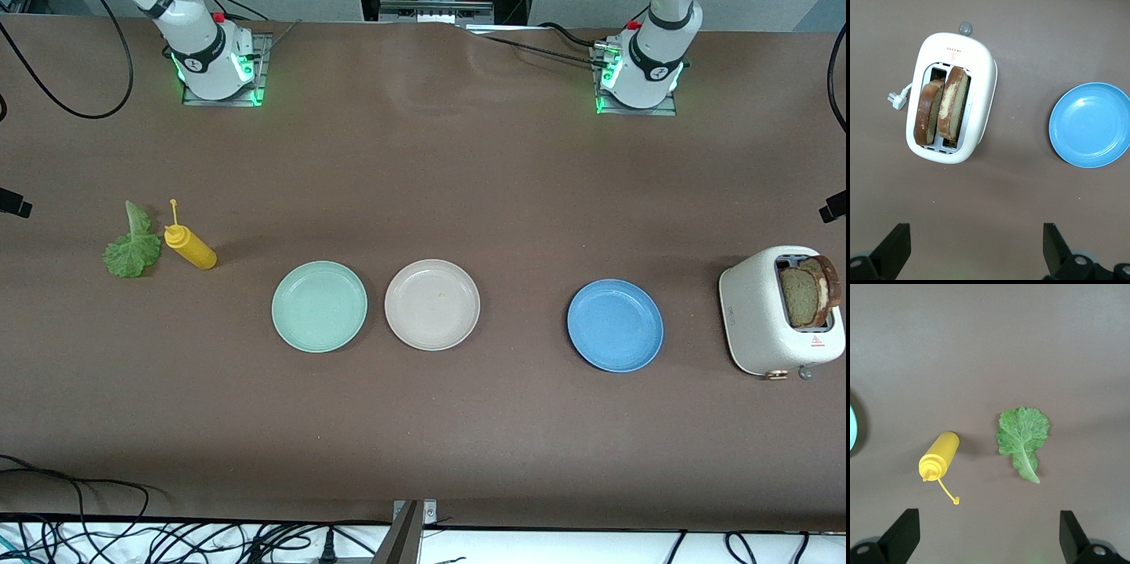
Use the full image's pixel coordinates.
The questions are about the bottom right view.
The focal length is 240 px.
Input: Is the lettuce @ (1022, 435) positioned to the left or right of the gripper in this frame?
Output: Right.
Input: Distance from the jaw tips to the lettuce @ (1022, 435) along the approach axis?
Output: Approx. 0.352 metres.
